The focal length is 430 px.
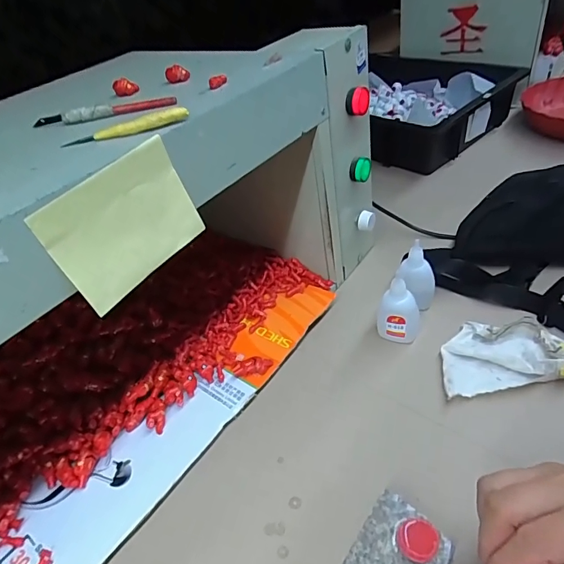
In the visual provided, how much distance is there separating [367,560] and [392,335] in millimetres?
226

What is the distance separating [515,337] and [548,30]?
1254 millimetres

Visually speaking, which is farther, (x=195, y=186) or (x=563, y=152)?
(x=563, y=152)

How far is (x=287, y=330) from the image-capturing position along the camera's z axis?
49.6cm

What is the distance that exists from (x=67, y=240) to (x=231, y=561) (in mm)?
271

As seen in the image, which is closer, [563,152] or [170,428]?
[170,428]

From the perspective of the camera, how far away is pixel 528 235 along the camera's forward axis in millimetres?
511

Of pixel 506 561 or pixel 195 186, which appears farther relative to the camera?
pixel 195 186

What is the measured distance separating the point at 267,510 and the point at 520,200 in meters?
0.443

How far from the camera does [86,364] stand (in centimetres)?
46.8

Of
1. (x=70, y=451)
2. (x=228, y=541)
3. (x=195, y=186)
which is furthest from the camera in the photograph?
(x=70, y=451)

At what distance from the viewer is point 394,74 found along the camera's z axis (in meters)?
1.018

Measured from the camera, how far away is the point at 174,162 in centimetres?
29.4

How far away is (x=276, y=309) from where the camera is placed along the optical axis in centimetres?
52.3

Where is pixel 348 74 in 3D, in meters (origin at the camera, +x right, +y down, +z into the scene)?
(0.066, -0.208, 0.426)

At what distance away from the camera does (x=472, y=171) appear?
2.523ft

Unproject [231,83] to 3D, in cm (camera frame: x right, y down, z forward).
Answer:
(-4.2, -16.3, 34.9)

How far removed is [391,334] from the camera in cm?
47.1

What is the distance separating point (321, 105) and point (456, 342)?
0.931 ft

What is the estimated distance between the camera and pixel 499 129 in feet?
2.827

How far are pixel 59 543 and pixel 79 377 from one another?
0.154m

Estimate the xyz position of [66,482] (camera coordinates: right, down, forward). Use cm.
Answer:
(-19.5, 18.2, 38.5)

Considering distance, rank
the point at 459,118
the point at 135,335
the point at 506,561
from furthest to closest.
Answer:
the point at 459,118
the point at 135,335
the point at 506,561
